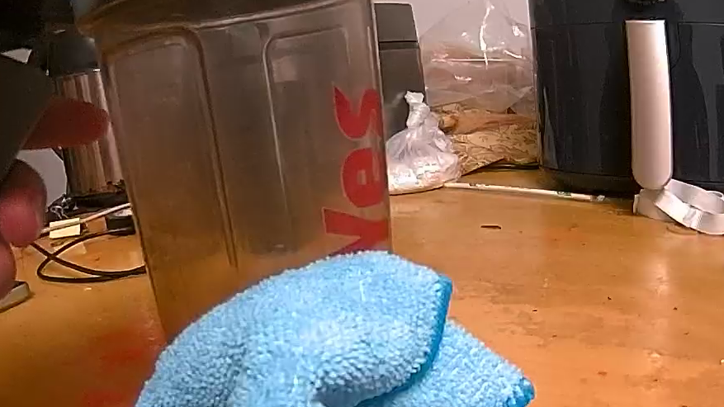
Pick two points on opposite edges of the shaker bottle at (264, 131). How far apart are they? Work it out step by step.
Actual size ≈ 7.8 cm
Opposite edges: (124, 171), (380, 100)
Size in pixels = √((380 - 124)² + (171 - 100)²) = 266 px
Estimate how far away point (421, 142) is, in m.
0.63
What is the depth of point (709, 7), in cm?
37.1
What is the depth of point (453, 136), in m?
0.75
